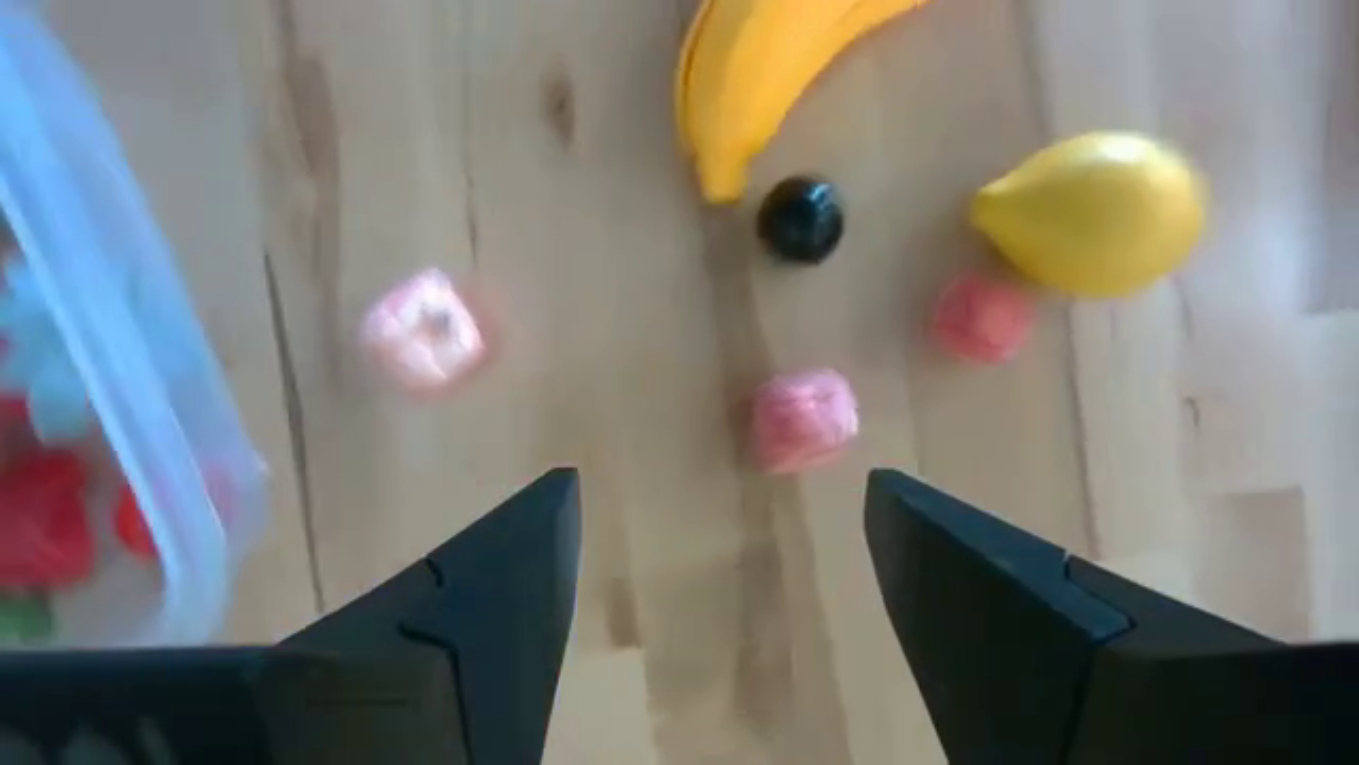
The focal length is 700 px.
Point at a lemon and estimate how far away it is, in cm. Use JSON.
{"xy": [1092, 213], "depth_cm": 17.4}
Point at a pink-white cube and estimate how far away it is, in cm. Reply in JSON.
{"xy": [803, 406], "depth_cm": 18.1}
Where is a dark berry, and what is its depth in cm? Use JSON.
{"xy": [799, 222], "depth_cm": 18.2}
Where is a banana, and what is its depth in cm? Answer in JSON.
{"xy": [761, 43], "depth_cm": 16.9}
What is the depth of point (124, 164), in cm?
18.1
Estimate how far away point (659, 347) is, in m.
0.198
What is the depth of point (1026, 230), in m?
0.181
